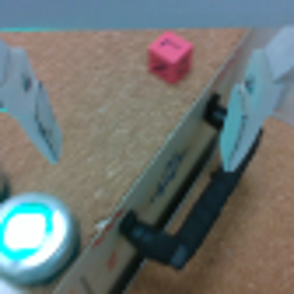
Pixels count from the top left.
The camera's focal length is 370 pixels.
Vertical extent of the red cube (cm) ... 3.7
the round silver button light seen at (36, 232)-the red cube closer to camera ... round silver button light
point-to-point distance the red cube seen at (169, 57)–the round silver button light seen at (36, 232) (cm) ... 21.4
